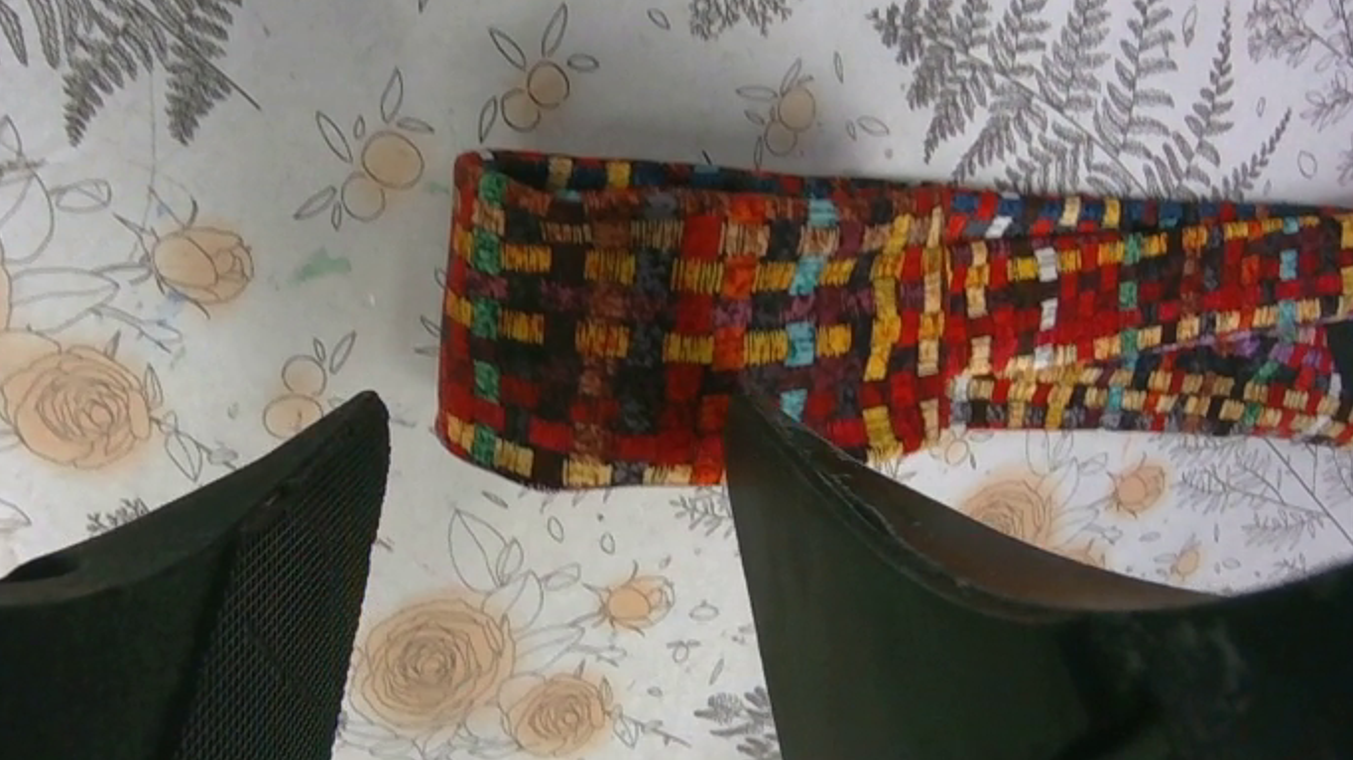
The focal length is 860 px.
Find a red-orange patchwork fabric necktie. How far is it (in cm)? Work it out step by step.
Position in the image: (919, 306)
Edge pixels: (912, 450), (930, 185)
Size in pixels = √((930 − 912)² + (450 − 185)²) = 266 px
Actual size ≈ 5.1 cm
Distance = focal length × actual size / size in pixels = 860 × 5.1 / 266 = 16.5 cm
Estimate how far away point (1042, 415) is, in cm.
24.5
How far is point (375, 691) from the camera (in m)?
0.22
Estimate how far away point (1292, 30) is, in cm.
23.7
